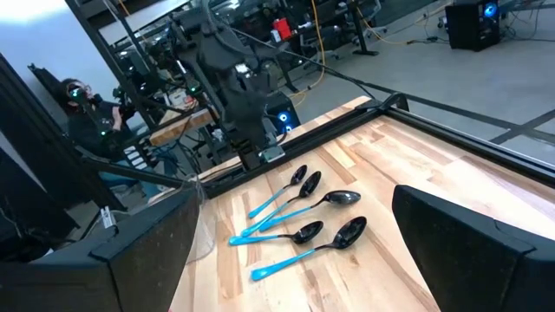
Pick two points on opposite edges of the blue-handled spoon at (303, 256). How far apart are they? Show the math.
True span ≈ 19.2 cm
Opposite edges: (257, 280), (365, 225)
Apparent span = √((365 − 257)² + (280 − 225)²) = 121 px
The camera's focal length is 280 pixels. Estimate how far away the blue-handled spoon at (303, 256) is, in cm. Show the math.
Distance from the camera = focal length × true span / apparent span = 280 × 19.2 / 121 = 44.4 cm
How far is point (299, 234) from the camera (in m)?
0.482
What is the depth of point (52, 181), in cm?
332.7
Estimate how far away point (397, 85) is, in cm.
328.3
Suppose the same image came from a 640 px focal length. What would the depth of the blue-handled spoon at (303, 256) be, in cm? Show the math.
Distance from the camera = focal length × true span / apparent span = 640 × 19.2 / 121 = 101.6 cm
